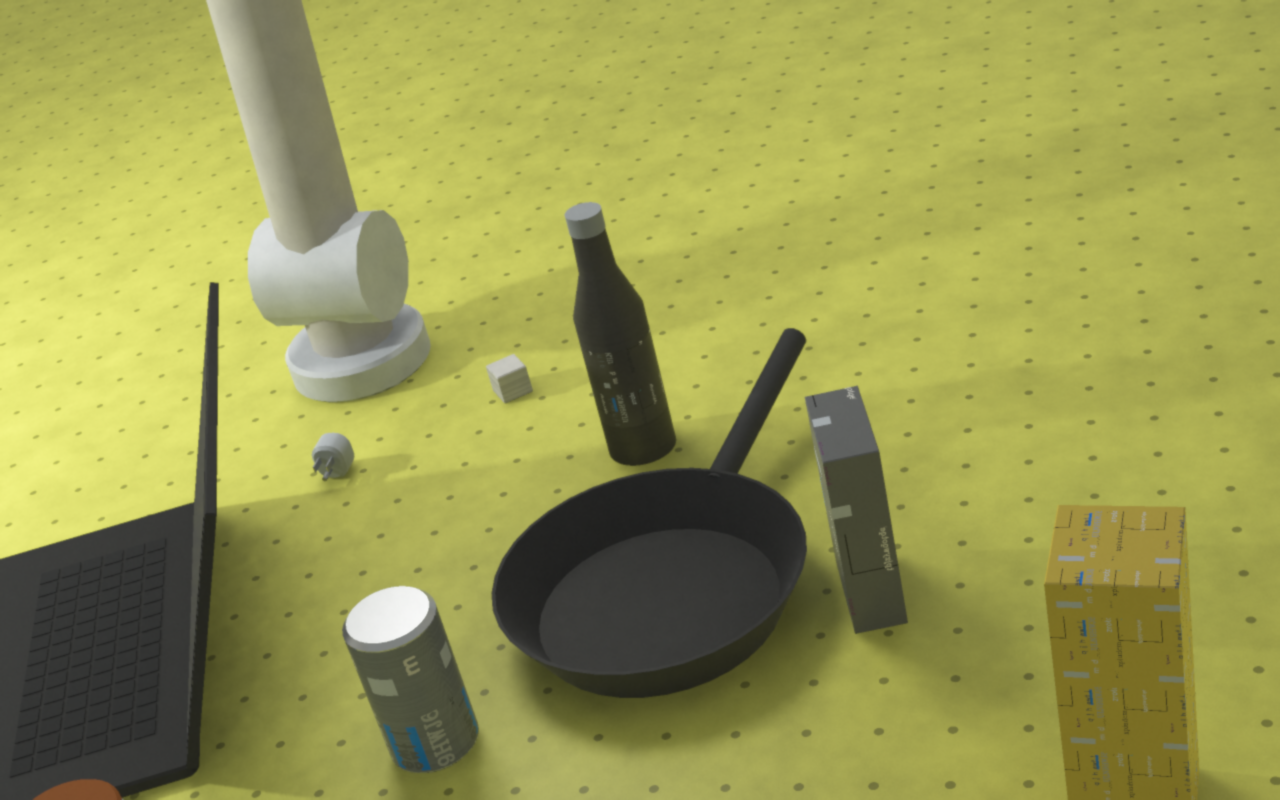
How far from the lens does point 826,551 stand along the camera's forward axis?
4.372ft

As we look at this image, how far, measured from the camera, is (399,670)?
3.818 feet

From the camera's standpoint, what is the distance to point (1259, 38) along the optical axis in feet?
6.32

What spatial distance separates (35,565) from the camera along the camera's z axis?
60.23 inches

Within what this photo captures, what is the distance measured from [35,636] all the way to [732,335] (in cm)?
67.0

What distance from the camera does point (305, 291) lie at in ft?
5.35

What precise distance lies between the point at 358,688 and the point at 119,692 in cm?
19.6

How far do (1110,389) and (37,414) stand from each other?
1.07m

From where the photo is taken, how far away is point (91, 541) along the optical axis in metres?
1.54

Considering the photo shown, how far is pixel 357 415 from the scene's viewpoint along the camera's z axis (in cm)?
165.4

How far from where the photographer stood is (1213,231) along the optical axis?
1605 mm

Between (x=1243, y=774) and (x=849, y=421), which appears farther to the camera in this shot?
(x=849, y=421)

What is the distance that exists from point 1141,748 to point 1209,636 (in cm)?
21.3

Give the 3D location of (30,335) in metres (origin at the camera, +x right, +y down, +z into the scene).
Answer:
(-0.687, -0.073, 1.955)

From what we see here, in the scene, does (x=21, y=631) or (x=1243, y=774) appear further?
(x=21, y=631)

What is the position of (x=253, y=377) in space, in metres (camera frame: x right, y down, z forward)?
(-0.392, -0.023, 1.761)

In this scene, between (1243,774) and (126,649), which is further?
(126,649)

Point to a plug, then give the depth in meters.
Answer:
[332,456], 1.550 meters
